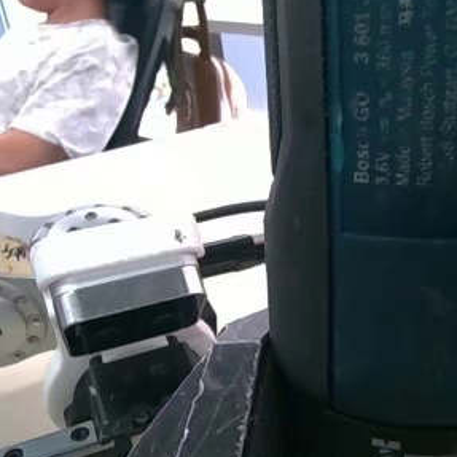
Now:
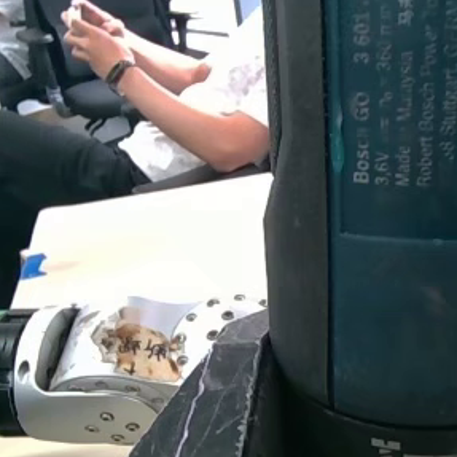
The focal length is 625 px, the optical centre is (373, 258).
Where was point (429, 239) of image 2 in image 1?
moved
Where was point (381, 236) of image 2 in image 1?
moved
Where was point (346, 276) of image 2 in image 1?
moved
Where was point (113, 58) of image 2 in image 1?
out of view
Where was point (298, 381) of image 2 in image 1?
on the gripper
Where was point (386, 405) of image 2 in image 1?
on the gripper
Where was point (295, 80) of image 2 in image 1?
on the gripper
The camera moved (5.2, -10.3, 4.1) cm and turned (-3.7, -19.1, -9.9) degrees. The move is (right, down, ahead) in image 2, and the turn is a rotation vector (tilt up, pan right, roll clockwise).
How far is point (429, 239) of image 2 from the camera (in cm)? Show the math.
Same point in image 1: it moved, so can't triangulate
Estimated depth ≈ 6.0 cm
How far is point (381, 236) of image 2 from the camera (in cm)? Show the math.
Same point in image 1: it moved, so can't triangulate
Estimated depth ≈ 6.1 cm
